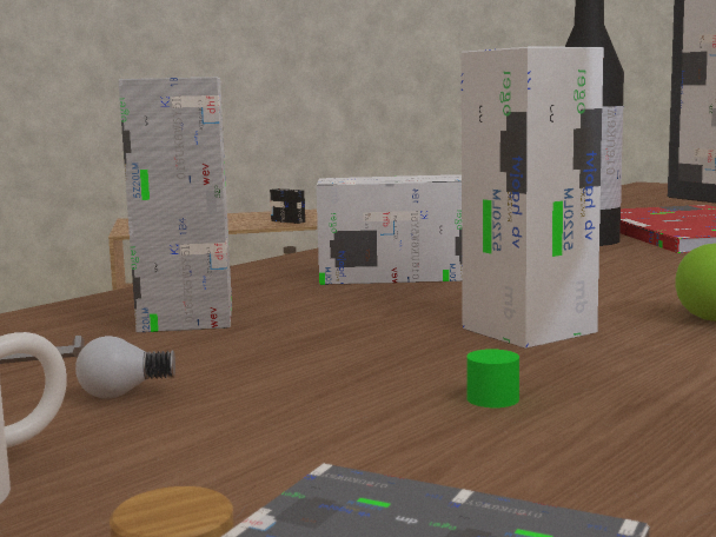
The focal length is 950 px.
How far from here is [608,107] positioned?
3.306 ft

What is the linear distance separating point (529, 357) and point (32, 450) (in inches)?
12.32

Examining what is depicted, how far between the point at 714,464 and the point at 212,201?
1.315 ft

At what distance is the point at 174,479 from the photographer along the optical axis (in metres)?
0.44

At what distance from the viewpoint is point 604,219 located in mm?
1030

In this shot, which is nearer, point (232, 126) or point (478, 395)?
point (478, 395)

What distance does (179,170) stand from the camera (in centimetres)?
69.3

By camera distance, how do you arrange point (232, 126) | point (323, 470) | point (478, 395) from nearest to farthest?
point (323, 470) < point (478, 395) < point (232, 126)

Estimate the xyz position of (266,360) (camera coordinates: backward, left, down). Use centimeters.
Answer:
(-63.0, 6.1, 6.1)

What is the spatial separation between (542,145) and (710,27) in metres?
0.12

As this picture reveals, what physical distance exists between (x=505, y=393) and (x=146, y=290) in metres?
0.30

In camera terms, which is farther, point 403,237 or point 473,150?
point 403,237

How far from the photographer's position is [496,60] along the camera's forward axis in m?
0.63

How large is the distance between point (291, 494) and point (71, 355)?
339mm

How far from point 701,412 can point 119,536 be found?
327mm

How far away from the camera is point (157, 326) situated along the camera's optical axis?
2.338 feet

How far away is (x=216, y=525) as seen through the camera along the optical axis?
326 mm

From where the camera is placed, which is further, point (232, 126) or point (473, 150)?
point (232, 126)

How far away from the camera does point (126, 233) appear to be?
6.826 feet

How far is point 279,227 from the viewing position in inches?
83.04

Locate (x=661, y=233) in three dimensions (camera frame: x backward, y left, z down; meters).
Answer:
(-1.014, -0.325, -0.037)

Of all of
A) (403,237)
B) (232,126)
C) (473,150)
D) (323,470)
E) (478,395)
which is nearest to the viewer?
(323,470)

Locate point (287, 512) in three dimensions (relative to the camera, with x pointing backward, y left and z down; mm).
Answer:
(-343, 25, 88)
